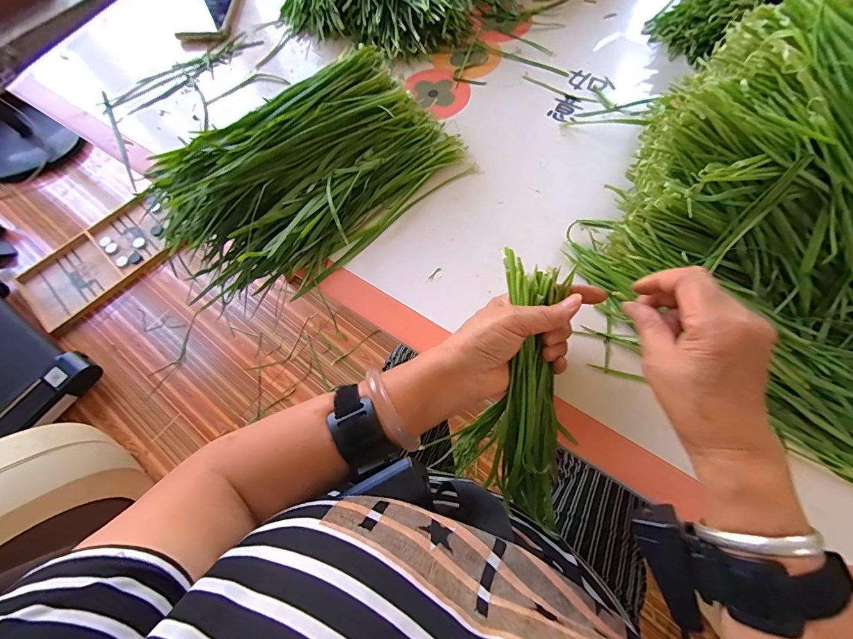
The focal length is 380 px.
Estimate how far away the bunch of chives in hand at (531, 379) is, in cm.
33.3
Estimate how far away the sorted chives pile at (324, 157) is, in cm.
42.3
